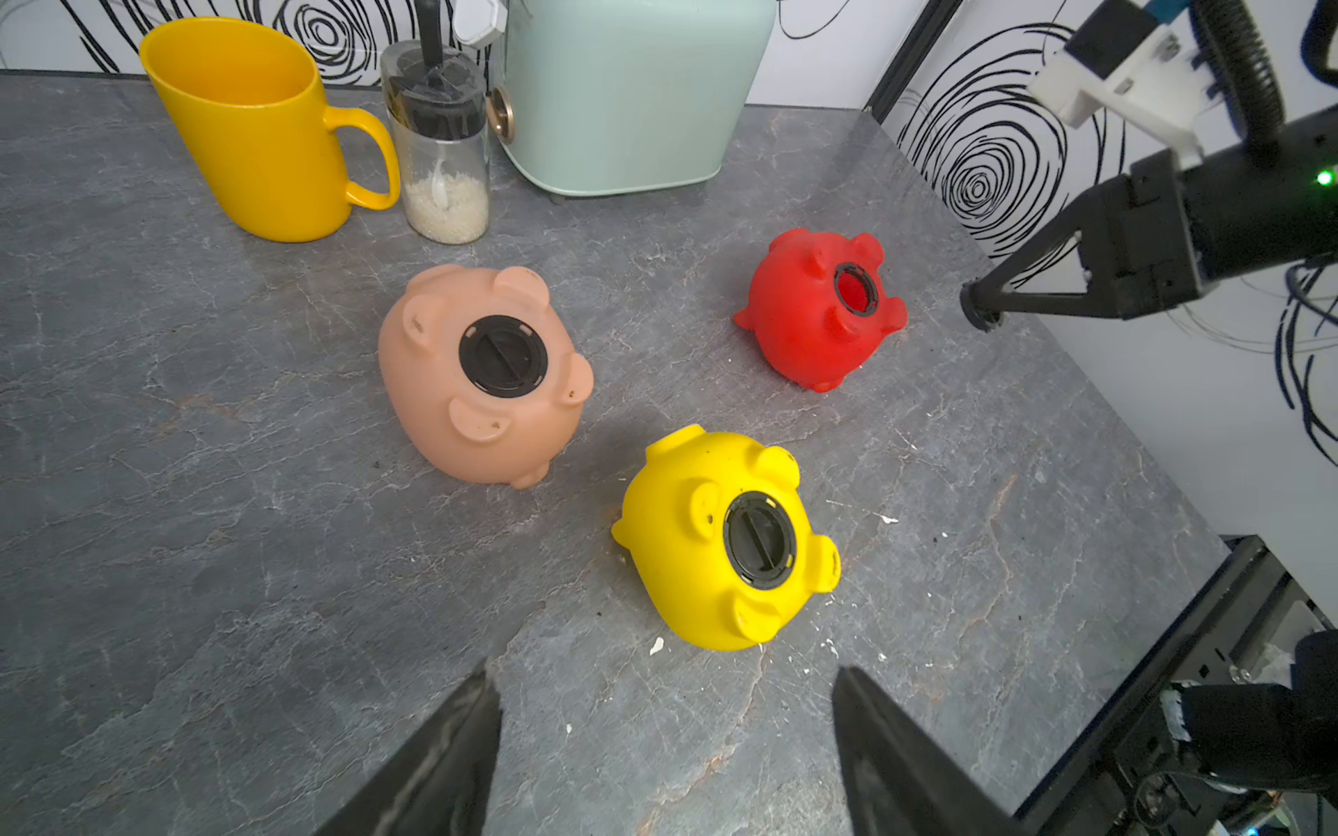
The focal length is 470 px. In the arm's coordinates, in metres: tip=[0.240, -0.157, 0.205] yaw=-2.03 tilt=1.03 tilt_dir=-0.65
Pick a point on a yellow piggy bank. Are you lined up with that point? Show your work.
Yellow piggy bank: pixel (713, 529)
Spot straight below the gripper: (556, 707)
Gap right in the picture ≈ 0.055 m
Gap up in the picture ≈ 0.067 m
Picture right, in the arm's axes = (cos(yaw), sin(yaw)) = (cos(-2.03), sin(-2.03)) = (-0.443, -0.896)
Picture up, in the arm's axes = (-sin(yaw), cos(yaw)) = (0.896, -0.443)
Move = gap right * picture right + gap up * picture up = 0.055 * (-0.443, -0.896) + 0.067 * (0.896, -0.443) = (0.036, -0.079) m
Goal = tip + move = (0.240, -0.157) + (0.036, -0.079) = (0.276, -0.236) m
Length of the move = sqrt(0.036^2 + (-0.079)^2) = 0.087 m
Lined up (within 0.02 m)? 0.087 >= 0.02, so no
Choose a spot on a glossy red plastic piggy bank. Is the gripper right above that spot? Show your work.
Glossy red plastic piggy bank: pixel (819, 315)
Spot straight below the gripper: (556, 707)
Gap right in the picture ≈ 0.159 m
Gap up in the picture ≈ 0.236 m
Picture right, in the arm's axes = (cos(yaw), sin(yaw)) = (cos(-2.03), sin(-2.03)) = (-0.443, -0.896)
Picture up, in the arm's axes = (-sin(yaw), cos(yaw)) = (0.896, -0.443)
Move = gap right * picture right + gap up * picture up = 0.159 * (-0.443, -0.896) + 0.236 * (0.896, -0.443) = (0.141, -0.247) m
Goal = tip + move = (0.240, -0.157) + (0.141, -0.247) = (0.381, -0.404) m
Length of the move = sqrt(0.141^2 + (-0.247)^2) = 0.284 m
Lined up (within 0.02 m)? 0.284 >= 0.02, so no
